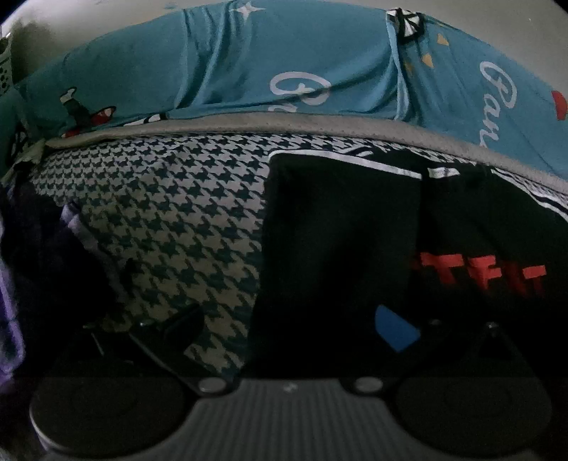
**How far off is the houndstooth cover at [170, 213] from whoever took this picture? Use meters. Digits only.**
0.217

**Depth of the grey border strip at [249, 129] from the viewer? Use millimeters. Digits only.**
290

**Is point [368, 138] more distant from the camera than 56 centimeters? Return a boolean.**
false

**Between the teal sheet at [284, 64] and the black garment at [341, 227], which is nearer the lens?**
black garment

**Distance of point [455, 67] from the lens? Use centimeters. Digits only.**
23.7

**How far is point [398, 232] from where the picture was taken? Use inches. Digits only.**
7.2

